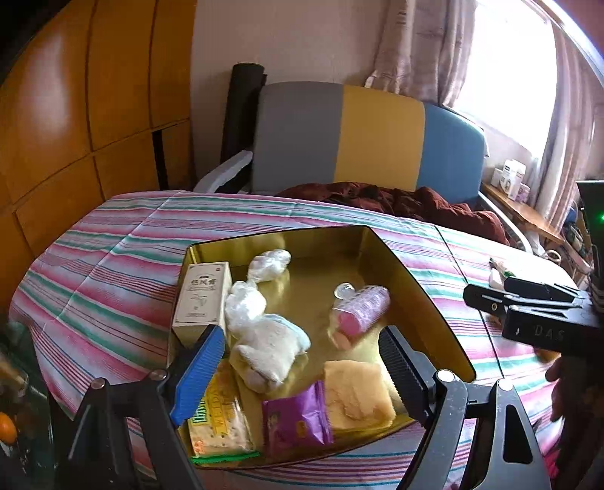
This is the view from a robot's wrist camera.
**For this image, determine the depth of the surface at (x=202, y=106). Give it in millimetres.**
~1049 mm

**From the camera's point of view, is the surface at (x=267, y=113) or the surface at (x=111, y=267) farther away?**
the surface at (x=267, y=113)

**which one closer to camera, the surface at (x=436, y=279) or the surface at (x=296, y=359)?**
the surface at (x=296, y=359)

